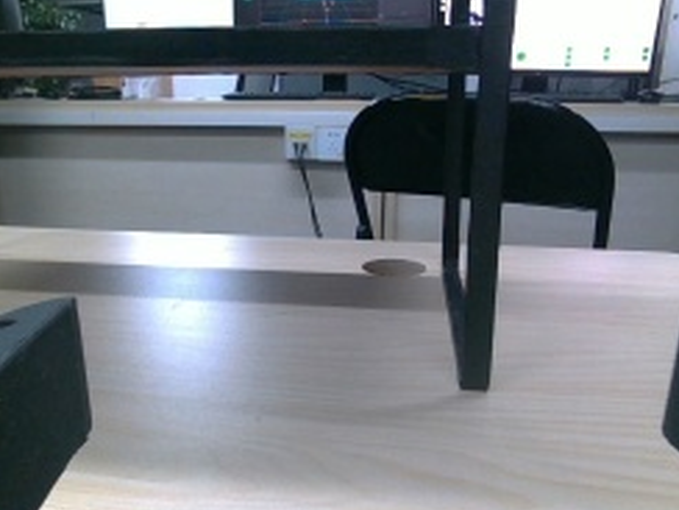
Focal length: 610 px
- Please verify whether the lens is less than 700 millimetres from the surface at (185, 57). Reply YES or NO.
= YES
- Please verify whether the lens is less than 800 millimetres from the surface at (243, 146). Reply YES or NO.
= NO
- Please verify whether the lens is less than 410 millimetres from the surface at (377, 132). Reply YES or NO.
= NO
- Please verify whether the lens is less than 490 millimetres from the surface at (382, 168). Reply YES or NO.
= NO
- Please verify whether the lens is less than 100 millimetres from the surface at (382, 438). Reply YES or NO.
= NO
